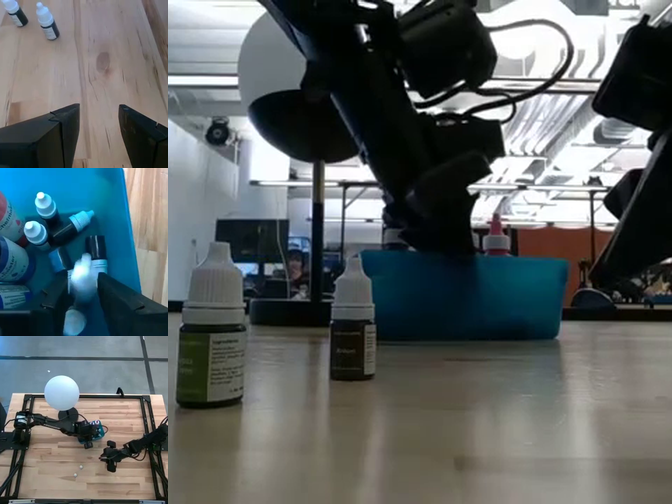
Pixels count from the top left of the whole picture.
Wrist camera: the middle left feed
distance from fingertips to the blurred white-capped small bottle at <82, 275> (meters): 0.004
